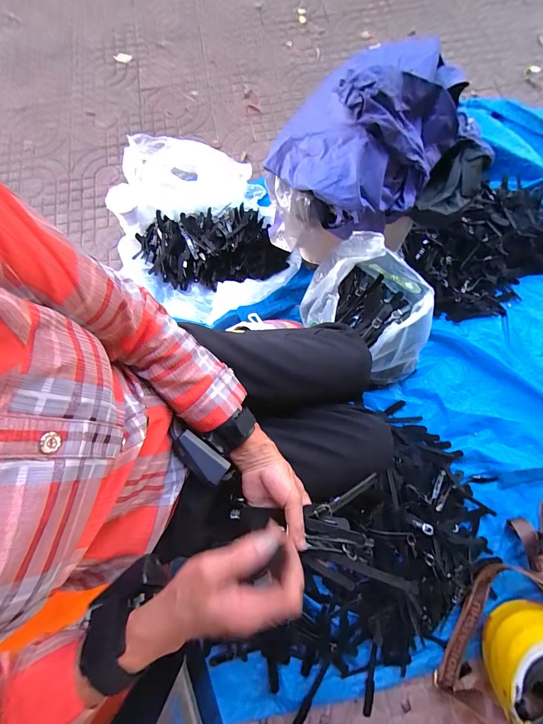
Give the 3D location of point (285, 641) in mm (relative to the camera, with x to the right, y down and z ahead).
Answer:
(30, 590, 663)

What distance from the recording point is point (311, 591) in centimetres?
69.6

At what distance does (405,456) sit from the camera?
74.4 cm

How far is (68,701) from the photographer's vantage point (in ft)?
0.753

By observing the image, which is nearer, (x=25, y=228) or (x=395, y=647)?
(x=25, y=228)

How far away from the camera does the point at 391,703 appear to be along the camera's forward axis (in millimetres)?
635

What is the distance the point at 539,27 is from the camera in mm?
1253

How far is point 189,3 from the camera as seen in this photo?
52.26 inches

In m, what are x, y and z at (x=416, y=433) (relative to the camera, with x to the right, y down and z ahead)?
(0.359, 0.178, 0.778)

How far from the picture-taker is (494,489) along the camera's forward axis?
742 millimetres

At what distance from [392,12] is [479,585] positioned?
2.092 m

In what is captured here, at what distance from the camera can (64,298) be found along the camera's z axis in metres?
0.230

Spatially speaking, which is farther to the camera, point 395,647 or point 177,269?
point 177,269

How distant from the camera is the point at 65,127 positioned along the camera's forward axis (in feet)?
3.734

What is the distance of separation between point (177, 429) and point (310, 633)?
593mm

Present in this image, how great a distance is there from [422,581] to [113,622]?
2.130 ft

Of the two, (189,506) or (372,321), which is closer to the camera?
(189,506)

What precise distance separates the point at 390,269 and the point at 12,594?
2.384ft

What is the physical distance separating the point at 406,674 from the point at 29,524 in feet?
2.666

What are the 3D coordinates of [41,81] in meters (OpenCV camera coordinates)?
(-0.901, -1.101, 1.231)

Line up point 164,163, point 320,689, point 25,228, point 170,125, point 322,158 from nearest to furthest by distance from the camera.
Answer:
point 25,228, point 322,158, point 320,689, point 164,163, point 170,125

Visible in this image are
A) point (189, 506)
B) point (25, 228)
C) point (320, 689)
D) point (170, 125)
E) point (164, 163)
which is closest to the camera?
point (25, 228)

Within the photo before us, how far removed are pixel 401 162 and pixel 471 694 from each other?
0.987 m
